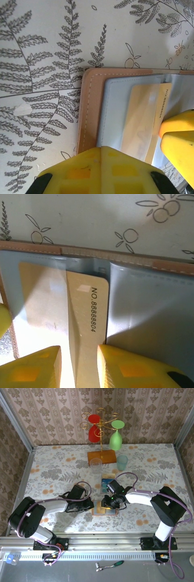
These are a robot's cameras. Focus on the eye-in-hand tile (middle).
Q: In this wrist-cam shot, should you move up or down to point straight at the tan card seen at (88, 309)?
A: Up
